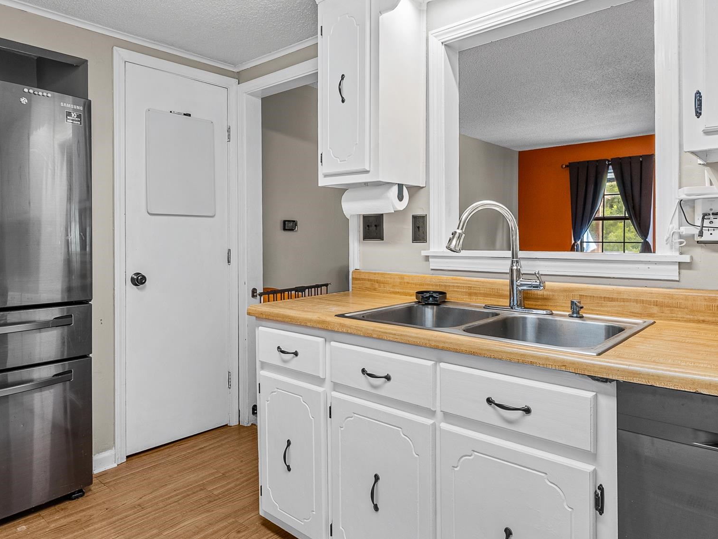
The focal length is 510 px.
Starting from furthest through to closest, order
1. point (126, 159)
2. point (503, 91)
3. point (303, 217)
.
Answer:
point (303, 217)
point (126, 159)
point (503, 91)

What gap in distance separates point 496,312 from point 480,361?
1.73ft

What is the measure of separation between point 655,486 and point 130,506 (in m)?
2.15

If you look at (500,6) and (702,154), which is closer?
(702,154)

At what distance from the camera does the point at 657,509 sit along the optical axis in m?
1.07

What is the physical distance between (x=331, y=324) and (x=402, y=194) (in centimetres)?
79

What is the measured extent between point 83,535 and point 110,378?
0.83m

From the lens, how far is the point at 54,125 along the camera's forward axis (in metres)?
2.22

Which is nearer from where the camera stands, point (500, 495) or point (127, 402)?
point (500, 495)

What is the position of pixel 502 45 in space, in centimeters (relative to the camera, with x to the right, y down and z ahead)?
(57, -90, 200)

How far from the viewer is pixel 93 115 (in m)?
2.61

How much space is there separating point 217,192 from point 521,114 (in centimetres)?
194

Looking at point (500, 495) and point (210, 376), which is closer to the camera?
point (500, 495)

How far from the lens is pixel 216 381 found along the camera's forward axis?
3195 millimetres

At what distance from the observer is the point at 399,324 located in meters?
1.59

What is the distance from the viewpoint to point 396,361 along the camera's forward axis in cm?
151

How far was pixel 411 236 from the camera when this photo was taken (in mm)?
2266

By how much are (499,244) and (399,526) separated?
1.09 meters

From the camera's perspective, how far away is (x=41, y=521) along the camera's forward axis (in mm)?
2189

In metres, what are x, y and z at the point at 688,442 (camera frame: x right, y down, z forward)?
(0.66, 0.34, 1.02)

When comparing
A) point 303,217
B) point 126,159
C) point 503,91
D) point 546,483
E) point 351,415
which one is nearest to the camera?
point 546,483

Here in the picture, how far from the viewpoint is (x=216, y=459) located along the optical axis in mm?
2803

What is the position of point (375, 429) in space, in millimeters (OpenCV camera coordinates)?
(52, 494, 1593)
